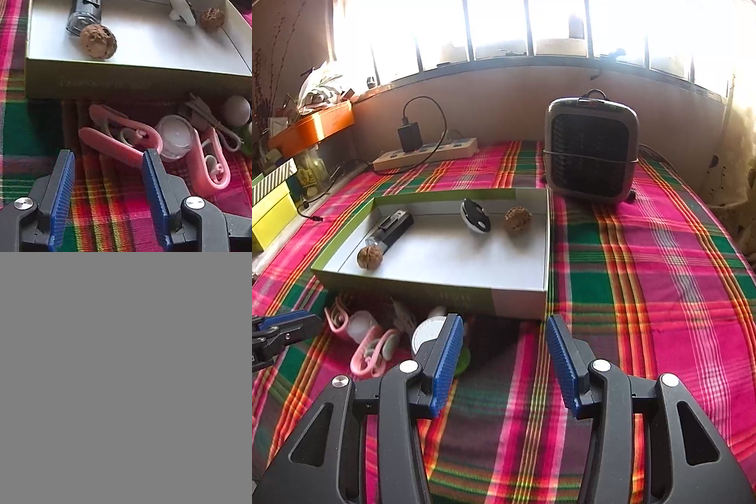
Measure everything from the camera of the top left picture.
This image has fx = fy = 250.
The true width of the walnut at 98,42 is 3 cm.
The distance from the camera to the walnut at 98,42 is 17 cm.
